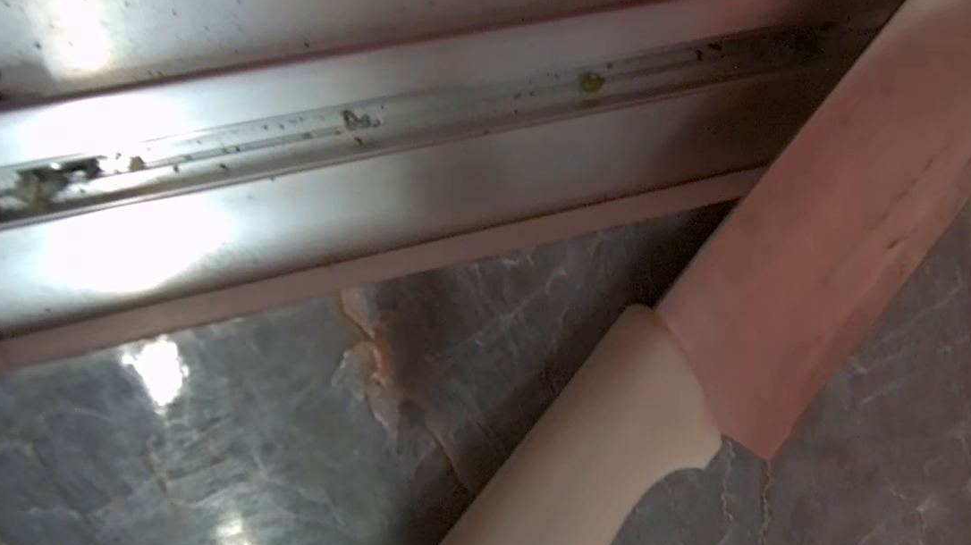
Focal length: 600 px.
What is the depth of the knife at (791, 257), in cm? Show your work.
Physical size ≈ 3.4 cm
Opposite edges: (734, 208), (869, 325)
Apparent size = √((869 - 734)² + (325 - 208)²) = 179 px
Distance = focal length × physical size / apparent size = 600 × 3.4 / 179 = 11.4 cm
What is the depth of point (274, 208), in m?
0.12
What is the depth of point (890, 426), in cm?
15.0
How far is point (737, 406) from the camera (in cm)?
11.6
